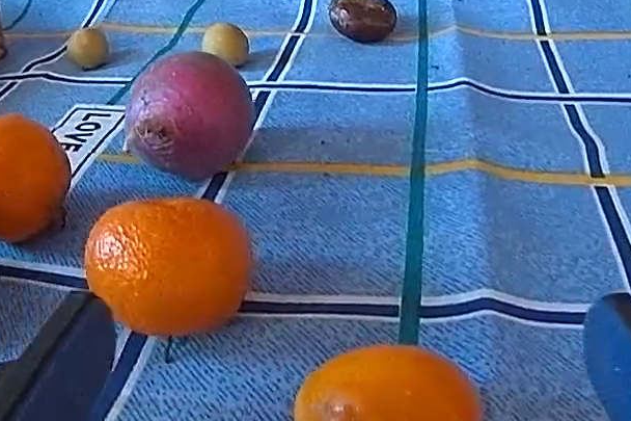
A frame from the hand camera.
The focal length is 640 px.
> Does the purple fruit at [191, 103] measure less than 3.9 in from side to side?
yes
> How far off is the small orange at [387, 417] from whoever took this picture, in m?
0.119 m
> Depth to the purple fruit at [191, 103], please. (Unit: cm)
22.9 cm
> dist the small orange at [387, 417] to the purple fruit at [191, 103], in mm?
144 mm
